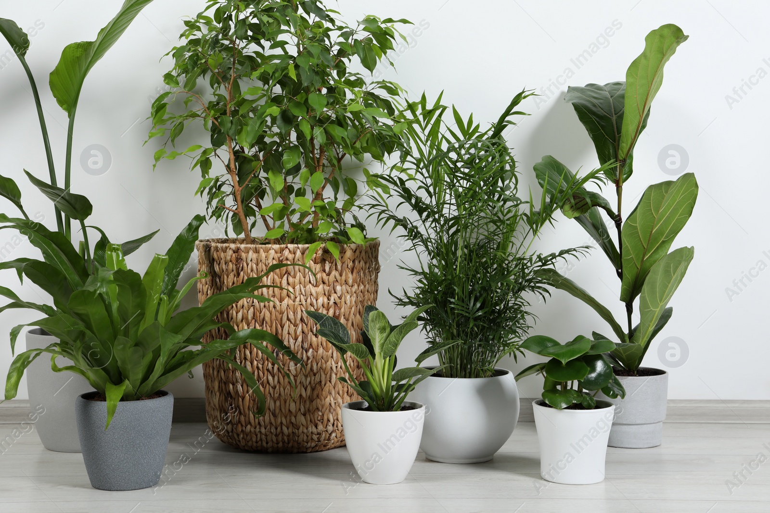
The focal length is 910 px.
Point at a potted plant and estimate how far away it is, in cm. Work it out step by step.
Pixel: (633, 234)
Endpoints: (639, 446), (648, 34)
Size in pixels = √((648 - 639)² + (446 - 34)²) = 412 px
Real size ≈ 70.8 cm
Distance = focal length · real size / size in pixels = 910 · 70.8 / 412 = 156.4 cm
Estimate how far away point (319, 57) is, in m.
1.47
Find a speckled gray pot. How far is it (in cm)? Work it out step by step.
Pixel: (52, 397)
Endpoints: (38, 328), (63, 451)
Size in pixels = √((63 - 38)² + (451 - 328)²) = 126 px
Real size ≈ 21.3 cm
Distance = focal length · real size / size in pixels = 910 · 21.3 / 126 = 153.8 cm
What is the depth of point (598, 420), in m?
1.35
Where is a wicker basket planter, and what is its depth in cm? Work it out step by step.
Pixel: (293, 328)
Endpoints: (270, 451), (300, 245)
Size in pixels = √((300 - 270)² + (451 - 245)²) = 208 px
Real size ≈ 34.6 cm
Distance = focal length · real size / size in pixels = 910 · 34.6 / 208 = 151.4 cm
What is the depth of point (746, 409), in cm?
173.5
